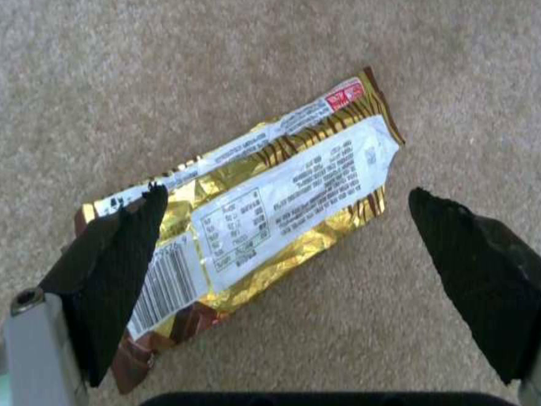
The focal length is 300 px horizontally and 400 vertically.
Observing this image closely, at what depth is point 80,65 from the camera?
17.8cm

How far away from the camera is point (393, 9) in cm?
24.5

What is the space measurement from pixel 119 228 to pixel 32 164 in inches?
4.44

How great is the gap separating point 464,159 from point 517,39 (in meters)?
0.122

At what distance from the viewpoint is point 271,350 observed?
6.47 inches

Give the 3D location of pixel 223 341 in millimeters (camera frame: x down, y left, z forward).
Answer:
(55, 25, 161)

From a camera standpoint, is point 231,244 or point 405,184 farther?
point 405,184

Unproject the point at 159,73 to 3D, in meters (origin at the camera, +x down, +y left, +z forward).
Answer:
(-0.061, 0.070, 0.188)

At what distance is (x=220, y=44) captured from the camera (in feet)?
0.665

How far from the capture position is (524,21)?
0.276 metres

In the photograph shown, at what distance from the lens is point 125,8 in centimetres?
19.3

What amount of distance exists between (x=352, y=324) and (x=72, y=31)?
21.6cm

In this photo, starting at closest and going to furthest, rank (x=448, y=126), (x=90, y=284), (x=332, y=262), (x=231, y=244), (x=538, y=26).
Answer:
(x=90, y=284), (x=231, y=244), (x=332, y=262), (x=448, y=126), (x=538, y=26)

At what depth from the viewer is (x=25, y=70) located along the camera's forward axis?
0.558 ft

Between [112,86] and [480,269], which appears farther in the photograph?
[112,86]

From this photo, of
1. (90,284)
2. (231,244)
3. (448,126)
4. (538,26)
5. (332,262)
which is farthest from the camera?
(538,26)

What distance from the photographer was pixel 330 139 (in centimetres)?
18.0

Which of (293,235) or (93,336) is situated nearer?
(93,336)

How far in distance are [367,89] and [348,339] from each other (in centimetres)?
12.8

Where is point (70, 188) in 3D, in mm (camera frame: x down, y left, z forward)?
(-6, 109, 161)

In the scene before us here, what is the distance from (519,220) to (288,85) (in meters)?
0.184

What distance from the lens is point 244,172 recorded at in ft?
0.536

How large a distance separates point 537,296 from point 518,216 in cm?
18.9
